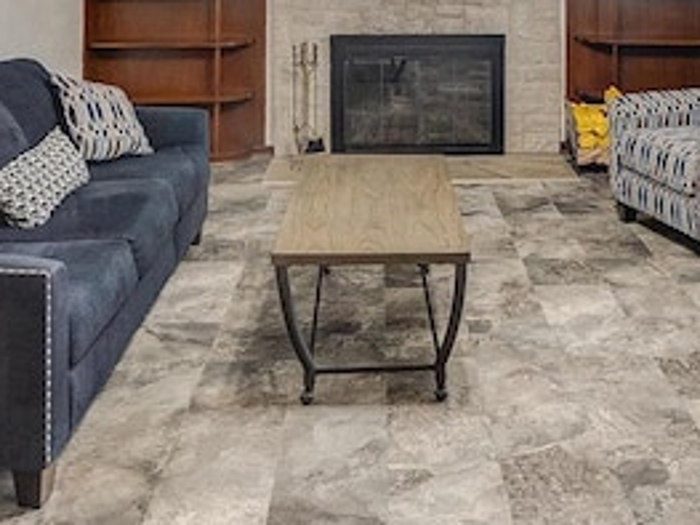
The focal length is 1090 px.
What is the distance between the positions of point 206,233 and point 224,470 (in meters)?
2.63

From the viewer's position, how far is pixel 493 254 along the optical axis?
5042 millimetres

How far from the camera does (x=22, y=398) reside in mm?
2767

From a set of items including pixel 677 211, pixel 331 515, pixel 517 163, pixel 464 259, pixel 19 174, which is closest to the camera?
pixel 331 515

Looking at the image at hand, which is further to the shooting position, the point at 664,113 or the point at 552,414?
the point at 664,113

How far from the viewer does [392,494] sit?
9.36 ft

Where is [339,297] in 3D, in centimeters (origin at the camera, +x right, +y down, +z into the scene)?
(-4, 14, 444)

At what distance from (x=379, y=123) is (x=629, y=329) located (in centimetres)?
361

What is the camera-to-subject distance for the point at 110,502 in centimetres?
286

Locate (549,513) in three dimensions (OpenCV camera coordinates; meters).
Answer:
(0.50, 0.62, 2.74)

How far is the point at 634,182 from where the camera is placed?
5424mm

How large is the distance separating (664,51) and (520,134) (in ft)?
3.67

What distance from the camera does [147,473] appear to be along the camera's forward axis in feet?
9.88

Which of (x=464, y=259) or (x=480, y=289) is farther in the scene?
(x=480, y=289)

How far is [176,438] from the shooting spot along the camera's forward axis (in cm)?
322

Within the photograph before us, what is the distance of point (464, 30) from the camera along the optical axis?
7.19m

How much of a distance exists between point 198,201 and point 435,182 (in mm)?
1361

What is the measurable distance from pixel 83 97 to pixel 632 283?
259 cm

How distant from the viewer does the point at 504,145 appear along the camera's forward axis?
734 centimetres

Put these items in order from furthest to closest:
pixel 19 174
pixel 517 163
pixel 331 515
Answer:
pixel 517 163
pixel 19 174
pixel 331 515

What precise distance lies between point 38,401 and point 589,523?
4.53 ft

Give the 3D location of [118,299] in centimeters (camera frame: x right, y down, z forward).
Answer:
(-71, 11, 343)

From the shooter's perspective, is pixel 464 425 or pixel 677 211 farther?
pixel 677 211
